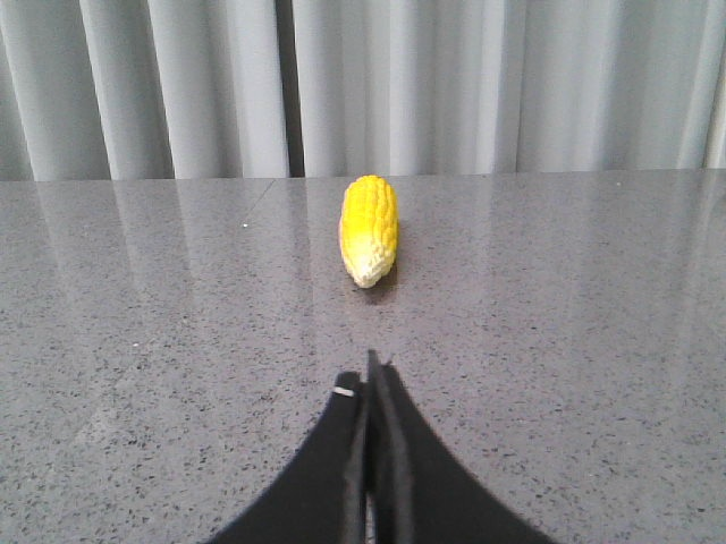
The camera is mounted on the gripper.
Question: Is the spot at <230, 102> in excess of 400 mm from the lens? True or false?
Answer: true

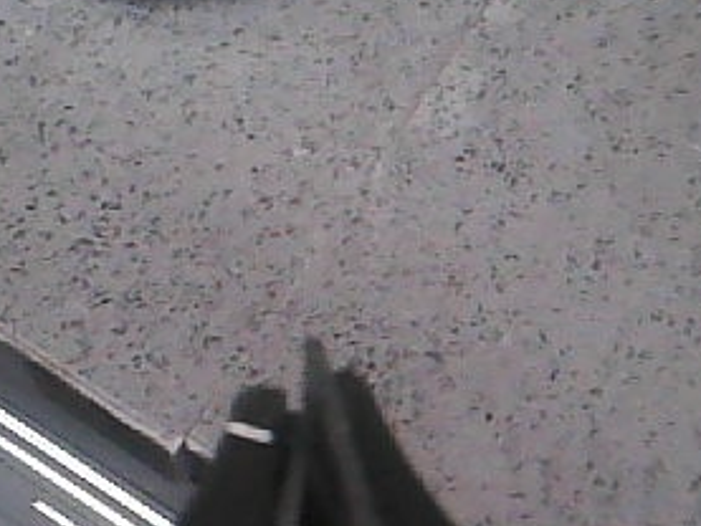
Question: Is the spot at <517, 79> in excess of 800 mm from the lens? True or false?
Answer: false

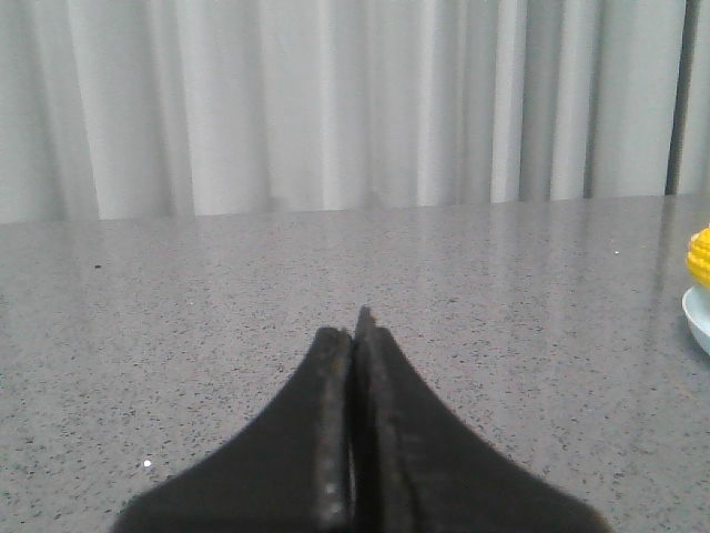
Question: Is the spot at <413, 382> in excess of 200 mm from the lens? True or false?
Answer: false

